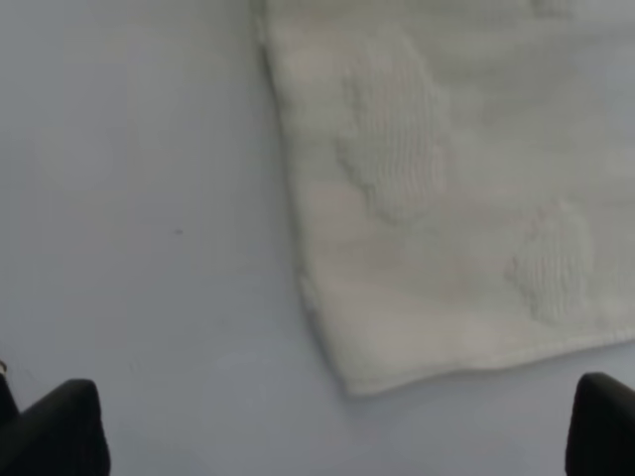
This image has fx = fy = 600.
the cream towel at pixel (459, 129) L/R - Right
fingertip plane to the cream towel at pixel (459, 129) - 7.5 cm
